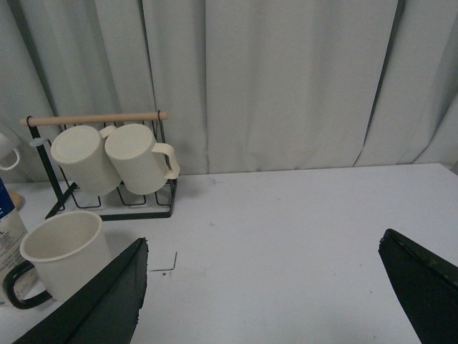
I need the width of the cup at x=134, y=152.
About 85 mm.
